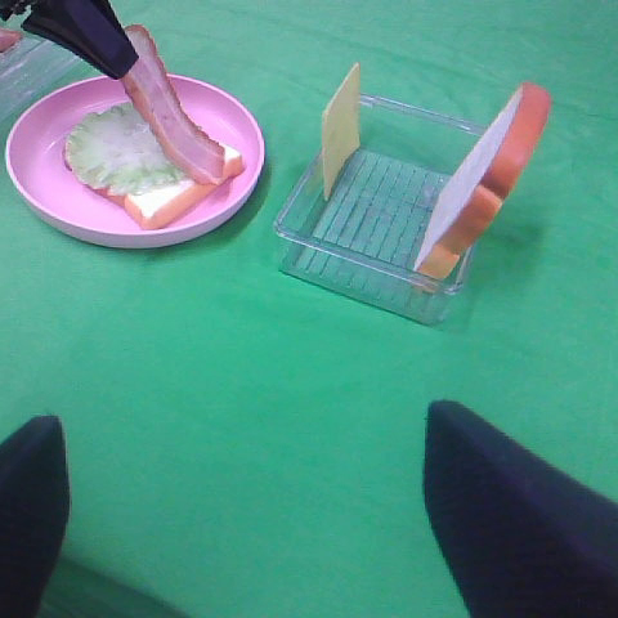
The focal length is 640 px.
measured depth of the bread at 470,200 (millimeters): 405
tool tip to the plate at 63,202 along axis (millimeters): 396
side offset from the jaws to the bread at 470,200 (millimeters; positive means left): -152
